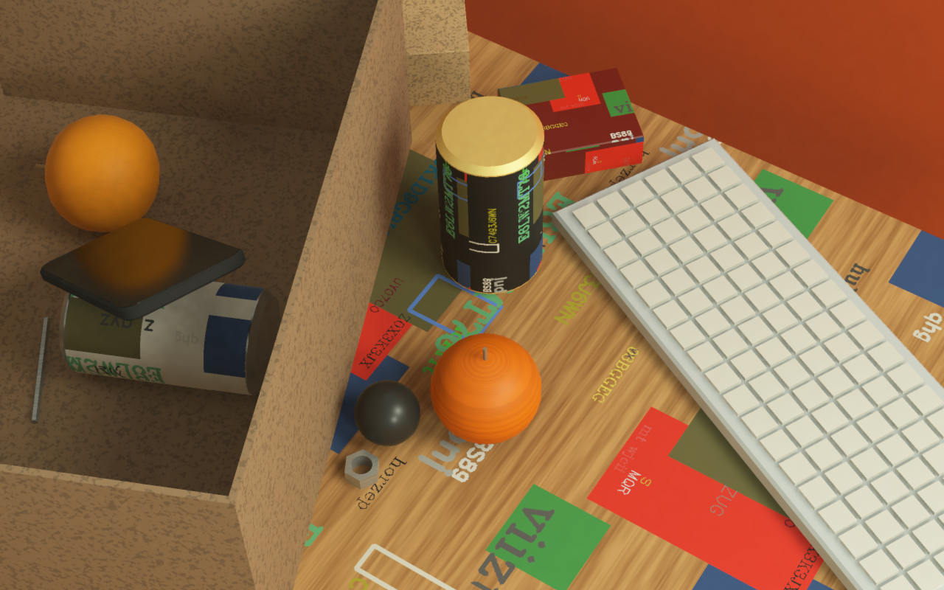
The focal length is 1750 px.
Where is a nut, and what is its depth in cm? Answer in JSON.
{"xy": [361, 460], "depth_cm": 105.3}
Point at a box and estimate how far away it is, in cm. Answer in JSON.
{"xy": [436, 51], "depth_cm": 120.0}
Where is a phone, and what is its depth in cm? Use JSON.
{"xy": [141, 268], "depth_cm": 100.4}
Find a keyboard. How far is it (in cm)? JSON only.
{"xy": [779, 360], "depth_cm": 107.7}
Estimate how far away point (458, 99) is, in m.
1.24
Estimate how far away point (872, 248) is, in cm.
115.1
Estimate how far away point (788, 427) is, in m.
1.05
